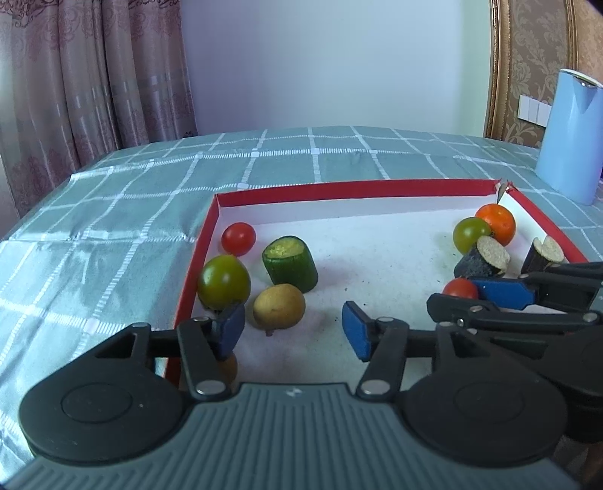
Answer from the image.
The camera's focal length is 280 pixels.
**Question:** Checking: how far is pixel x=279, y=117 from my camera right now?
**Answer:** 110.2cm

**Question:** Pixel x=223, y=207 vs pixel x=222, y=124: is the first one farther from the camera? Answer yes or no.
**Answer:** no

**Question:** Find the depth of pixel x=247, y=202.
**Answer:** 25.5cm

**Question:** depth from camera for pixel x=440, y=373
**Answer:** 5.9cm

**Question:** I want to know how far pixel x=323, y=190 is from the camera.
**Answer:** 25.7cm

**Question:** Quick one: depth of pixel x=486, y=226?
**Answer:** 19.6cm

**Question:** What distance is there between pixel x=223, y=207 and pixel x=486, y=226?
**Answer:** 23.4cm

